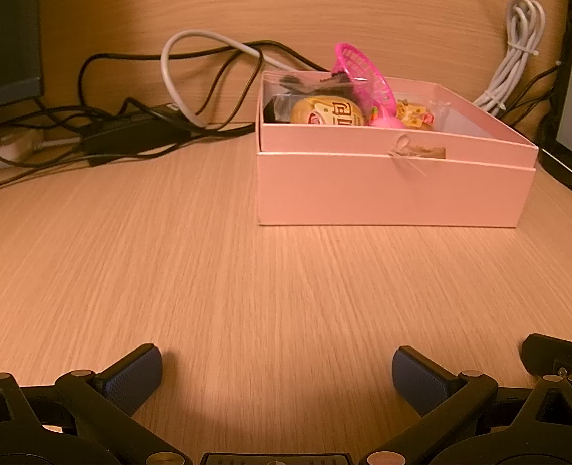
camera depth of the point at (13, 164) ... 0.320 m.
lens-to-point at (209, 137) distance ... 0.377 m.
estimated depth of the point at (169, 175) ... 0.305 m.
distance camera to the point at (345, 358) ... 0.163 m.
